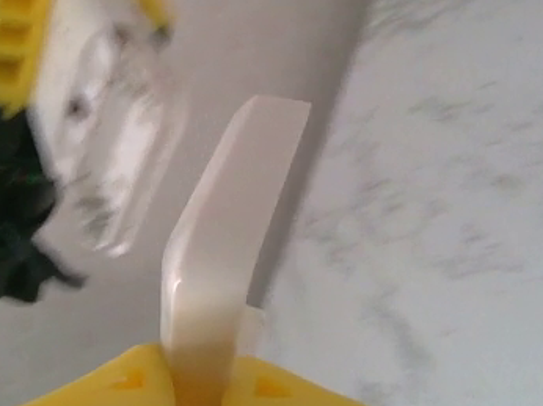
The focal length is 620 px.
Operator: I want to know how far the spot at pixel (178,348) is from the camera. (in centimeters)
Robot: Roughly 8.3 centimeters from the viewpoint.
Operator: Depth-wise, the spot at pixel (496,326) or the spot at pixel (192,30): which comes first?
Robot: The spot at pixel (496,326) is the nearer one.
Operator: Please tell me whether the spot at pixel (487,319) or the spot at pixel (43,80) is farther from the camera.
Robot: Farther: the spot at pixel (487,319)
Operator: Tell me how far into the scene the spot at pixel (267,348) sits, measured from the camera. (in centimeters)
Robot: The depth is 63.6 centimeters.
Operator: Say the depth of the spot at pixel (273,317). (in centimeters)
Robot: About 64.5 centimeters.
